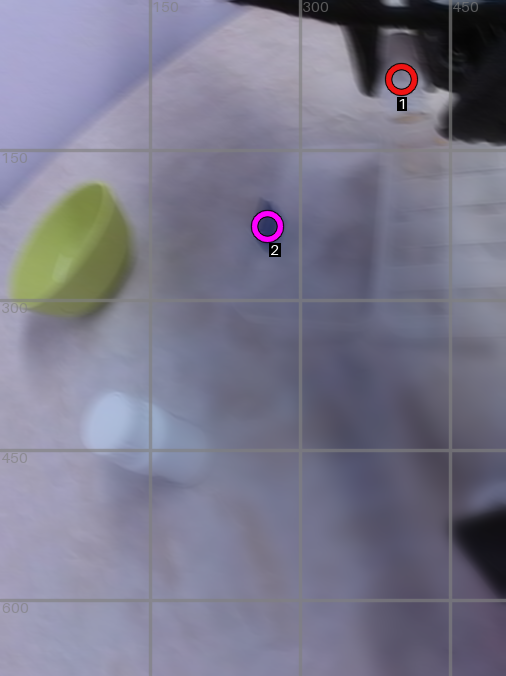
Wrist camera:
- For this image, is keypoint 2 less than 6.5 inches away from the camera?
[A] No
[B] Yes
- A
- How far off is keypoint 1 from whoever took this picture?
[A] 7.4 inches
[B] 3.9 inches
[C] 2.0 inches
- A
